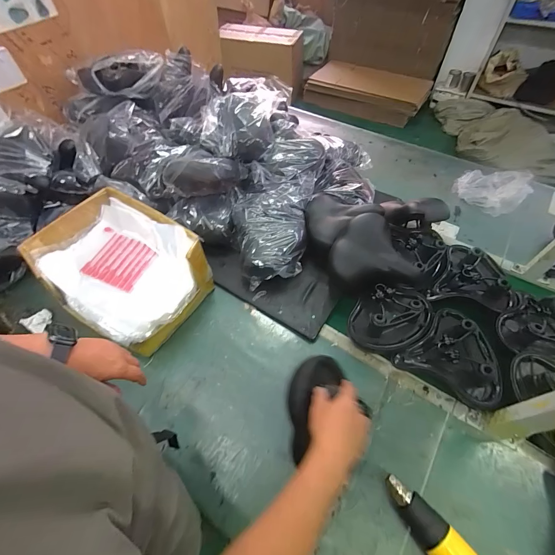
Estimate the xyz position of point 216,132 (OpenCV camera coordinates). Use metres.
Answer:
(-0.210, -0.498, 1.008)

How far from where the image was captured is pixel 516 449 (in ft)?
2.234

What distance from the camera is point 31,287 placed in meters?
0.963

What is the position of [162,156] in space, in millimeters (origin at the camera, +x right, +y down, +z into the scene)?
(-386, -407, 988)

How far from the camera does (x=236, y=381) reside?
2.600 feet

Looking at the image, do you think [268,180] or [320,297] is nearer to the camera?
[320,297]

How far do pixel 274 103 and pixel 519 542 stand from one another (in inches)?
67.26

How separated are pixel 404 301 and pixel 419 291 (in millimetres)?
71

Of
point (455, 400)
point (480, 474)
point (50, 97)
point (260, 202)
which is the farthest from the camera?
point (50, 97)

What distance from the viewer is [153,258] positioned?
34.11 inches

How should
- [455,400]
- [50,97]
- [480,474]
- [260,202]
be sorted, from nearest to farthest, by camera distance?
[480,474], [455,400], [260,202], [50,97]

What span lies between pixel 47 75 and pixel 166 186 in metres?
0.621

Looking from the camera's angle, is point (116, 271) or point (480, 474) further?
point (116, 271)

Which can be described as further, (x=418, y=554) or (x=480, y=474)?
(x=480, y=474)

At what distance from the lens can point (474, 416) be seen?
2.365ft

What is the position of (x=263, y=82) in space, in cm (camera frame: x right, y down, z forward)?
(-7.3, -101.6, 153.3)

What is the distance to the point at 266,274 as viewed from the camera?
0.903 metres

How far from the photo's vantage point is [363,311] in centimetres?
83.1

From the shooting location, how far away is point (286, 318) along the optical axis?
87.9 centimetres

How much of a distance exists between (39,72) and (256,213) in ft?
3.021

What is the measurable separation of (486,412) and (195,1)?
1996mm

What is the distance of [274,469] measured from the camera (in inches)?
26.23

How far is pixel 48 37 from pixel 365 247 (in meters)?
1.274
